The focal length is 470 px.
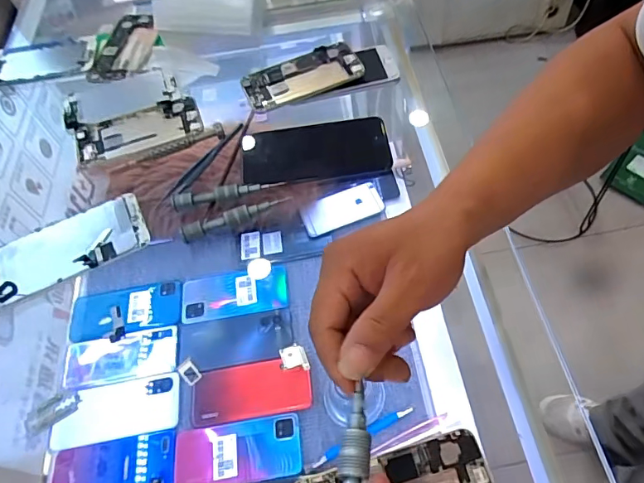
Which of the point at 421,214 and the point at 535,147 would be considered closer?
the point at 421,214

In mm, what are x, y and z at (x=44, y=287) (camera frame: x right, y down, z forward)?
(-250, 42, 450)

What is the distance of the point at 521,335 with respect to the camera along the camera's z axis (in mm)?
1187

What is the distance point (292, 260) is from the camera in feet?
2.47

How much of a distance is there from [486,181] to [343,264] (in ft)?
0.40

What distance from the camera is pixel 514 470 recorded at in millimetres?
1086

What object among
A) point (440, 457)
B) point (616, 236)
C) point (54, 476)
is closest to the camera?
point (440, 457)

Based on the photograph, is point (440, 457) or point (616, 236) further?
point (616, 236)

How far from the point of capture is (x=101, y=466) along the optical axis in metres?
0.61

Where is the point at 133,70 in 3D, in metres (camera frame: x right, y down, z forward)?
(-0.233, -0.213, 0.608)

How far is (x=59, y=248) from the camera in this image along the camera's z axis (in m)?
0.47

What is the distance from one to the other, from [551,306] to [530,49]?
1.14 m

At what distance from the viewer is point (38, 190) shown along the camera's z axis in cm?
204.9

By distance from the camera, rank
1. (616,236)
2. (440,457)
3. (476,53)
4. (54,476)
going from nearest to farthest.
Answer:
(440,457)
(54,476)
(616,236)
(476,53)

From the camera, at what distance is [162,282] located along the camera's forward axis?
29.97 inches

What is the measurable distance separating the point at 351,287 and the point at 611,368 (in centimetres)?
116.2

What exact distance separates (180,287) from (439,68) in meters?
1.47

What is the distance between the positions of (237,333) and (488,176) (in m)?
0.48

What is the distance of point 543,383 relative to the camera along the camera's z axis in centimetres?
116.3

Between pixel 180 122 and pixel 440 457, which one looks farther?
pixel 180 122

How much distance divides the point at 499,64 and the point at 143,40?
1575 mm

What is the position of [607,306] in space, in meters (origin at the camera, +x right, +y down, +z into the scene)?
(0.798, 0.181, 1.248)

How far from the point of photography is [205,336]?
700 mm
